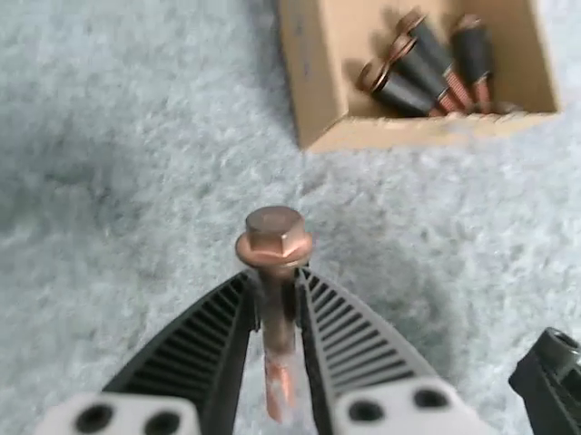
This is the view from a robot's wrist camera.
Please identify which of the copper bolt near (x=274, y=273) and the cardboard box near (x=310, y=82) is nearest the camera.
the copper bolt

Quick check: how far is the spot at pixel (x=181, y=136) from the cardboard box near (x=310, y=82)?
about 7.5 centimetres

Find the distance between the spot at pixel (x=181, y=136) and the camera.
about 21.6 centimetres

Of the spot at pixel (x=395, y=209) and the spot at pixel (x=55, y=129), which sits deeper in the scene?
the spot at pixel (x=395, y=209)

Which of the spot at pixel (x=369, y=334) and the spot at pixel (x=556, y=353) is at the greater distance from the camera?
the spot at pixel (x=556, y=353)

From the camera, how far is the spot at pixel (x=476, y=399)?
about 23.6 centimetres

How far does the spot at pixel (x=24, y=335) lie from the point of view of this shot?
about 17.8 centimetres

